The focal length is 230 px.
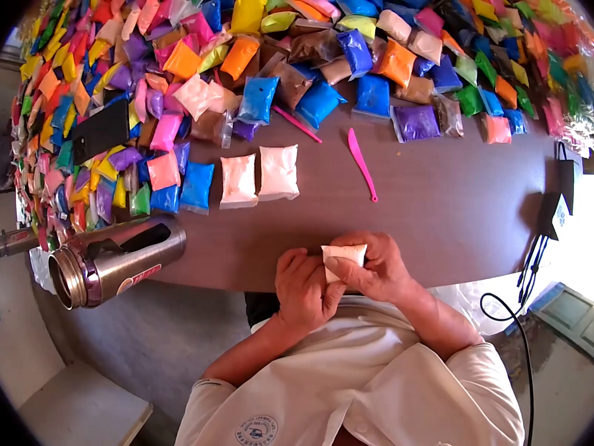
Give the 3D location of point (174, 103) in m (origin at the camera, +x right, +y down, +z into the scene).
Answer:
(-0.188, -0.178, 0.275)

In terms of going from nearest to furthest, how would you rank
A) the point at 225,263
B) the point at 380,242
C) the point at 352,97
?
the point at 380,242
the point at 352,97
the point at 225,263

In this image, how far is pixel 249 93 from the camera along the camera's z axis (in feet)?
0.834

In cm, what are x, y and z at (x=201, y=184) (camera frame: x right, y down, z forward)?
(-13.8, -5.4, 30.4)

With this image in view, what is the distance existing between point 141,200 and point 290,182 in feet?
0.792

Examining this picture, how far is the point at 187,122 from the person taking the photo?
292mm

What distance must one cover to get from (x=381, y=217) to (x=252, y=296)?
0.918 feet

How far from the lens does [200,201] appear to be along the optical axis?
0.309 metres

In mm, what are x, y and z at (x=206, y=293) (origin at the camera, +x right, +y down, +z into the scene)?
(-419, 322, 957)

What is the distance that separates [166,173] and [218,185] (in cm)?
8.4

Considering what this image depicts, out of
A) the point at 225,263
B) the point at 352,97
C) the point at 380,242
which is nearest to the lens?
the point at 380,242

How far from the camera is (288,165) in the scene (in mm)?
289

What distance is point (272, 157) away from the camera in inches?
11.29

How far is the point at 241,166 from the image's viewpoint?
294mm

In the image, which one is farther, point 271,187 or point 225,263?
point 225,263

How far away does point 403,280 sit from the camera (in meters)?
0.252

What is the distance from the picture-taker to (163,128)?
0.916 ft

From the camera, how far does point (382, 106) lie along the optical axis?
26.7 cm

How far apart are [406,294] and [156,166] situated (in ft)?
1.271

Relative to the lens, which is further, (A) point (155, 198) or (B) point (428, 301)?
(A) point (155, 198)

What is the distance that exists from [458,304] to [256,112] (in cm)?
59.6

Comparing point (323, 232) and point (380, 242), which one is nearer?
point (380, 242)

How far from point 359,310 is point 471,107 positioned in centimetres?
38.2
